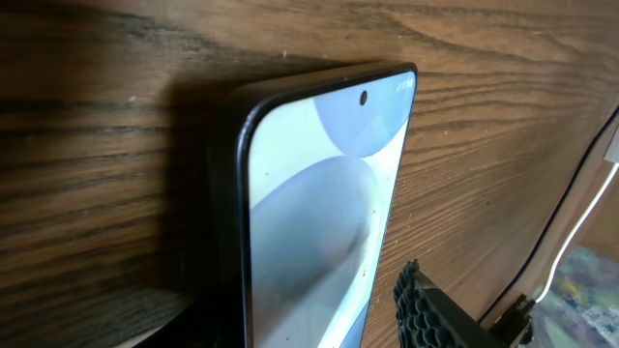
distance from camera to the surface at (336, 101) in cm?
~6.9 centimetres
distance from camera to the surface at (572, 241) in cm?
~59.5 centimetres
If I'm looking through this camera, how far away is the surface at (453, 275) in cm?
~22.8 centimetres
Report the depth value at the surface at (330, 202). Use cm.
~8.2 centimetres
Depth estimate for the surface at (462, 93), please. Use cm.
~13.2 centimetres
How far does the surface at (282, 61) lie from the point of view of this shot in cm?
~7.6 centimetres
